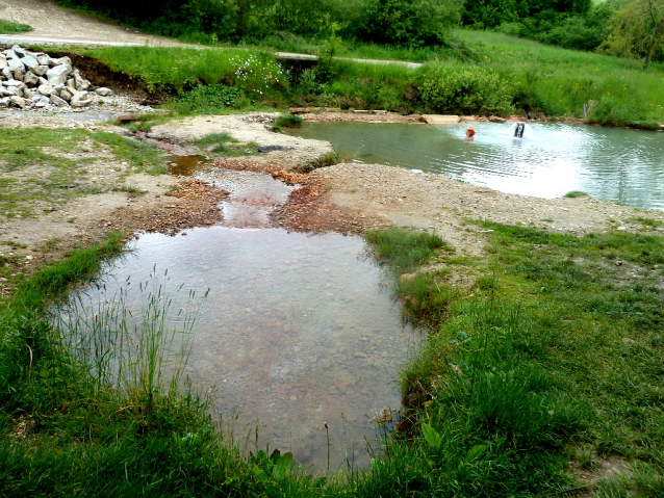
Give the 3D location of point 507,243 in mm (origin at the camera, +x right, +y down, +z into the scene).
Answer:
(2571, -76, 6977)

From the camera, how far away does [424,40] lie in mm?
28641

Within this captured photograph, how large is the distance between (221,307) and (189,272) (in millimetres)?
972

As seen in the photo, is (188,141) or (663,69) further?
(663,69)

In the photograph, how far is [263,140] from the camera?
497 inches

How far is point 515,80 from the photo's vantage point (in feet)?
82.1

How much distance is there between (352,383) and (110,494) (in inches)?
86.5

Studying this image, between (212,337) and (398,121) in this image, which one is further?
(398,121)

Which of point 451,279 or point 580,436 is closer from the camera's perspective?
point 580,436

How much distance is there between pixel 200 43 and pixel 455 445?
2364cm

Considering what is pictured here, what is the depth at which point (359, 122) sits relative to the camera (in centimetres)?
1966

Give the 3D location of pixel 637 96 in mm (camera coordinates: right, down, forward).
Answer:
(17029, -8529, 26531)

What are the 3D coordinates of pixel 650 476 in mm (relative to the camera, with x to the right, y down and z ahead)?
(1864, 1332, 2781)

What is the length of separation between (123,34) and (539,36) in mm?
39937

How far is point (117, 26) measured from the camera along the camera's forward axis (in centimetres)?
2403

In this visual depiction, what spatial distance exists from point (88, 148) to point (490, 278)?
340 inches

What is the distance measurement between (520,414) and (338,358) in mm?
1858

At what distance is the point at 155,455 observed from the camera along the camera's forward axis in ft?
9.78

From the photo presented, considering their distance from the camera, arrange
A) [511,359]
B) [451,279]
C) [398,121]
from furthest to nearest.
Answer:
1. [398,121]
2. [451,279]
3. [511,359]

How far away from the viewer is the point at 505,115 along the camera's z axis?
23.7 meters

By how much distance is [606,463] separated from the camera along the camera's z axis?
3.00 m

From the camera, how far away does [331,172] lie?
10578 mm

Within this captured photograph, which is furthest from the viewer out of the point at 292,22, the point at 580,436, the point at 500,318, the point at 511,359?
the point at 292,22
